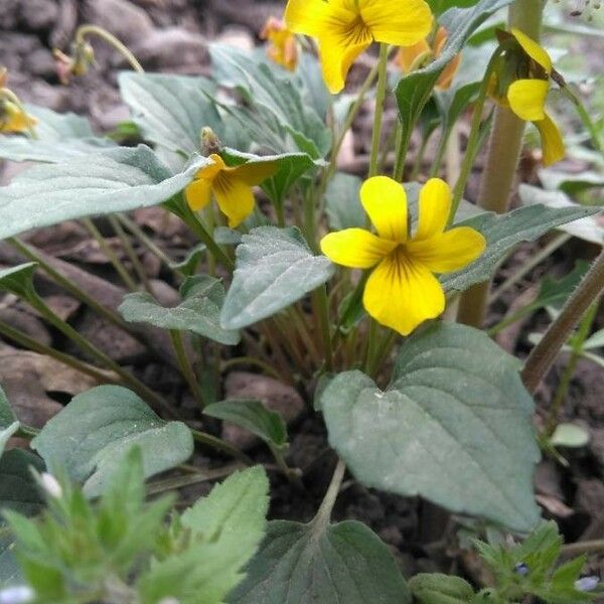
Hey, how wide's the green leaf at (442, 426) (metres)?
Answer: 0.023 m
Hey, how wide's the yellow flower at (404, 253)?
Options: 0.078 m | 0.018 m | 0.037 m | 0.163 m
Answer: 0.018 m
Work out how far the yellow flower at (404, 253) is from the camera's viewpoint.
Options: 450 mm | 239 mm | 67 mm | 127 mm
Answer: 127 mm
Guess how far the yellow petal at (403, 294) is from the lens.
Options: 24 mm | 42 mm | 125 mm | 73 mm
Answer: 125 mm
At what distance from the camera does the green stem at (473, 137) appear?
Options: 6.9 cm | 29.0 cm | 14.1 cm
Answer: 14.1 cm
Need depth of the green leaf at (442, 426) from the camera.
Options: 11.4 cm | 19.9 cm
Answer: 11.4 cm
